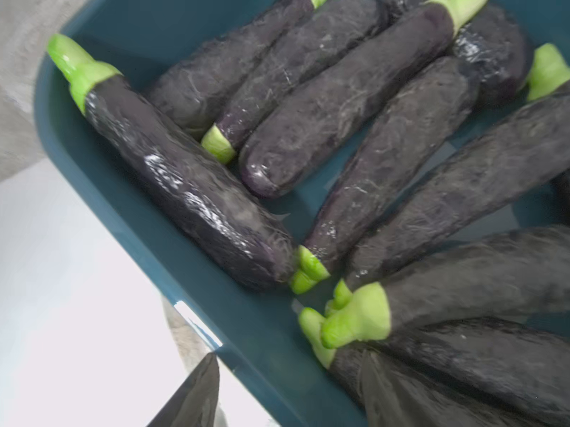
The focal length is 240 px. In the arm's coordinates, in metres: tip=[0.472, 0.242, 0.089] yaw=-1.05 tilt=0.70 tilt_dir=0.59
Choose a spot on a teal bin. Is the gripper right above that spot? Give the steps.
Teal bin: at (139, 34)
Going straight down, the gripper lands at: (295, 332)
Gap right in the image ≈ -0.086 m
Gap up in the image ≈ 0.154 m
Image right, in the arm's axes = (cos(yaw), sin(yaw)) = (cos(-1.05), sin(-1.05)) = (0.498, -0.867)
Image up, in the arm's axes = (-sin(yaw), cos(yaw)) = (0.867, 0.498)
Move = gap right · image right + gap up · image up = -0.086 · (0.498, -0.867) + 0.154 · (0.867, 0.498) = (0.091, 0.151) m
Target = tip + move = (0.472, 0.242) + (0.091, 0.151) = (0.563, 0.393) m
Length of the move = √(0.091² + 0.151²) = 0.176 m
Lined up (within 0.02 m)? 0.176 ≥ 0.02, so no
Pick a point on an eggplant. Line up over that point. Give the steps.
Eggplant: at (198, 193)
Going straight down, the gripper lands at: (295, 332)
Gap right in the image ≈ -0.042 m
Gap up in the image ≈ 0.066 m
Image right, in the arm's axes = (cos(yaw), sin(yaw)) = (cos(-1.05), sin(-1.05)) = (0.498, -0.867)
Image up, in the arm's axes = (-sin(yaw), cos(yaw)) = (0.867, 0.498)
Move = gap right · image right + gap up · image up = -0.042 · (0.498, -0.867) + 0.066 · (0.867, 0.498) = (0.036, 0.069) m
Target = tip + move = (0.472, 0.242) + (0.036, 0.069) = (0.508, 0.311) m
Length of the move = √(0.036² + 0.069²) = 0.078 m
Lined up before moving (within 0.02 m)? 0.078 ≥ 0.02, so no
